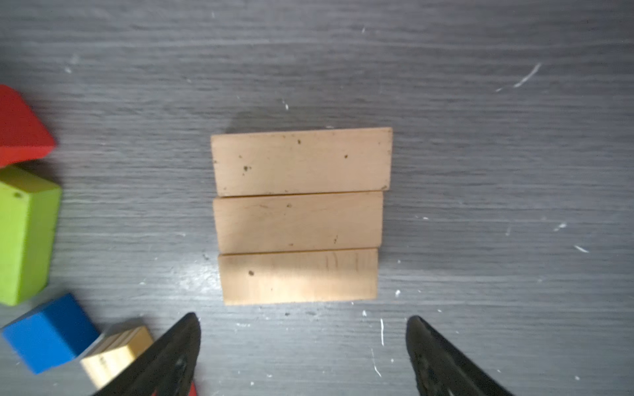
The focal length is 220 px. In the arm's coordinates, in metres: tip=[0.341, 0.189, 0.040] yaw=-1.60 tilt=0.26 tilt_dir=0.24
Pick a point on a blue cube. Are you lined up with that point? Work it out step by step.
Blue cube: at (53, 333)
Going straight down, the gripper lands at: (305, 304)
Gap right in the picture ≈ -0.130 m
Gap up in the picture ≈ -0.018 m
Picture right, in the arm's axes = (cos(yaw), sin(yaw)) = (cos(-1.60), sin(-1.60)) = (-0.029, -1.000)
Picture up, in the arm's axes = (-sin(yaw), cos(yaw)) = (1.000, -0.029)
Move = gap right × picture right + gap up × picture up = -0.130 × (-0.029, -1.000) + (-0.018) × (1.000, -0.029) = (-0.014, 0.131) m
Target = tip + move = (0.341, 0.189) + (-0.014, 0.131) = (0.327, 0.320) m
Length of the move = √((-0.014)² + 0.131²) = 0.132 m
Lined up (within 0.02 m)? 0.132 ≥ 0.02, so no
